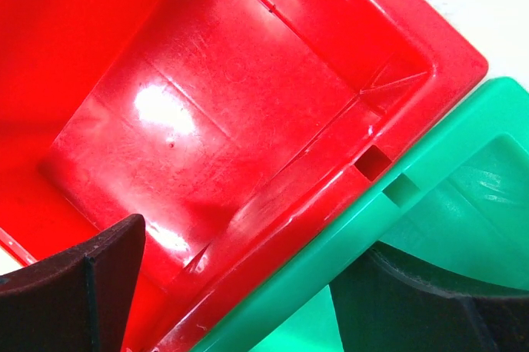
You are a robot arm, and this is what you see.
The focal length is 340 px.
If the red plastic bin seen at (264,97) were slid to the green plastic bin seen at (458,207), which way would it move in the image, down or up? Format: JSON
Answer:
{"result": "down"}
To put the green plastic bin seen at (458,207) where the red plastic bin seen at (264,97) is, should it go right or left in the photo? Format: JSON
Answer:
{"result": "left"}
